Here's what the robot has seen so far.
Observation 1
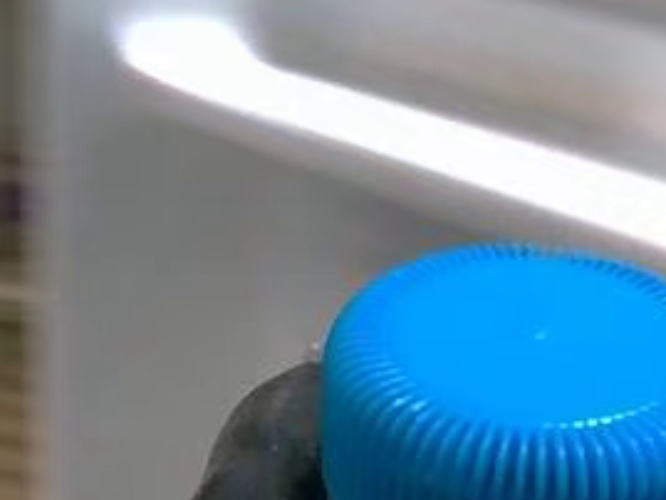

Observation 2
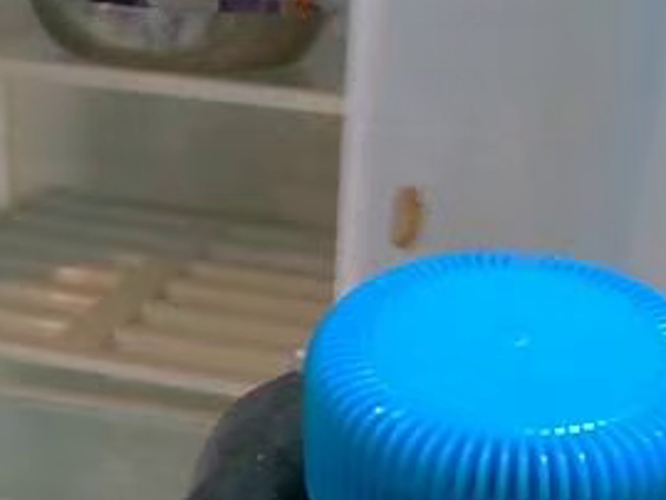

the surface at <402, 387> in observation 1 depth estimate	6.6 cm
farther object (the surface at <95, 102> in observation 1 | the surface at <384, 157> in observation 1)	The surface at <95, 102> in observation 1
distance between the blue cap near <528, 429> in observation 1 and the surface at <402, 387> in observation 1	0.9 cm
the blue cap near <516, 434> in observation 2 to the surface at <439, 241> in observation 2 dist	17.0 cm
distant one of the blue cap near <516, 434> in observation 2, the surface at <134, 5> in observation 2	The surface at <134, 5> in observation 2
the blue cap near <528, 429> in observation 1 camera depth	6.1 cm
